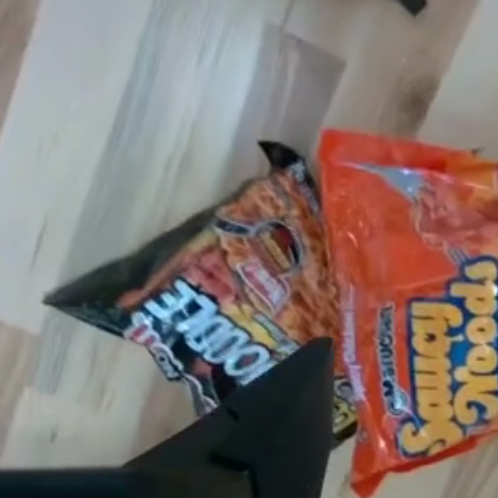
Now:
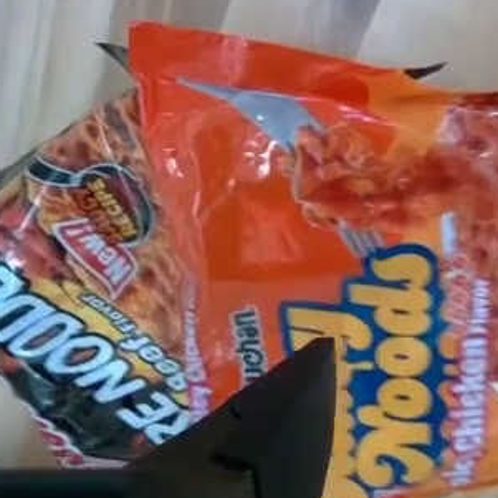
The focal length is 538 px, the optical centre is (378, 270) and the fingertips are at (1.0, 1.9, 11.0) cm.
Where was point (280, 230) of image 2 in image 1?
[409, 252]
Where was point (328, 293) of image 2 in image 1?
[437, 290]
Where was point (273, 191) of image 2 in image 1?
[405, 227]
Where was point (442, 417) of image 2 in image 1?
out of view
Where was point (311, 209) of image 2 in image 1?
[427, 237]
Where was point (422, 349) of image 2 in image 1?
[493, 324]
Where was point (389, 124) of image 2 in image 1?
[468, 184]
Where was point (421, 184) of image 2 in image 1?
[488, 218]
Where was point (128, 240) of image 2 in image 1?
[284, 272]
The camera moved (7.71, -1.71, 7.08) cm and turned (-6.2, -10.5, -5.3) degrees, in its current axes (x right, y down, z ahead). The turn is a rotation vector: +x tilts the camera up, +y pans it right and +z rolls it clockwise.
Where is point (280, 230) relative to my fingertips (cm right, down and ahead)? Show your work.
Same point in image 1: (409, 252)
Lens distortion: small
Corrected for the turn = (409, 252) rotated by (6.2, 10.5, 5.3) degrees = (515, 200)
Parallax in x = 515 - 280 = 235 px
Pixels from centre = 515 - 378 = 137 px
Depth = (focal length * move right - pixels from centre * move ahead) / parallax = (538 * 7.71 - 137 * 7.08) / 235 = (4147.98 - 969.96) / 235 = 3178.02 / 235 = 13.5 cm
Right of the camera = (x - centre x) * depth / focal length = (280 - 378) * 13.5 / 538 = -2.5 cm
Down from the camera = (y - centre y) * depth / focal length = (230 - 270) * 13.5 / 538 = -1.0 cm
From the fingertips = (right, down, depth) - fingertips = (-2.5, -1.0, 13.5) - (1.0, 1.9, 11.0) = (-3.5, -2.9, 2.5) cm
Between the fingers? no
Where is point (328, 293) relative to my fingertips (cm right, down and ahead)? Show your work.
Same point in image 1: (437, 290)
Lens distortion: small
Corrected for the turn = (437, 290) rotated by (6.2, 10.5, 5.3) degrees = (541, 242)
Parallax in x = 541 - 328 = 213 px
Pixels from centre = 541 - 378 = 163 px
Depth = (focal length * move right - pixels from centre * move ahead) / parallax = (538 * 7.71 - 163 * 7.08) / 213 = (4147.98 - 1154.04) / 213 = 2993.94 / 213 = 14.1 cm
Right of the camera = (x - centre x) * depth / focal length = (328 - 378) * 14.1 / 538 = -1.3 cm
Down from the camera = (y - centre y) * depth / focal length = (293 - 270) * 14.1 / 538 = 0.6 cm
From the fingertips = (right, down, depth) - fingertips = (-1.3, 0.6, 14.1) - (1.0, 1.9, 11.0) = (-2.3, -1.3, 3.1) cm
Between the fingers? no
